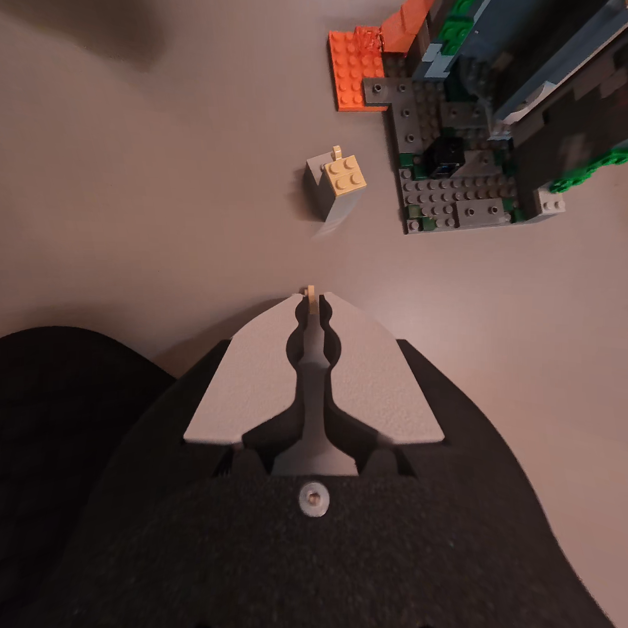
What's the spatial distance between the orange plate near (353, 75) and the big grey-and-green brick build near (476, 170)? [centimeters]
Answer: Straight line: 9.5 cm.
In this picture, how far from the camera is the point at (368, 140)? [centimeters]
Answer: It's about 16.4 cm away.
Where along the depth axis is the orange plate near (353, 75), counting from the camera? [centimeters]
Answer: Close to 16.0 cm.
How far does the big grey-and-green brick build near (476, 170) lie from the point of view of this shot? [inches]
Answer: Around 6.6 in.
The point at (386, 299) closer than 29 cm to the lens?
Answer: Yep.
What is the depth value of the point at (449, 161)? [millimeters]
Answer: Maybe 149 mm.
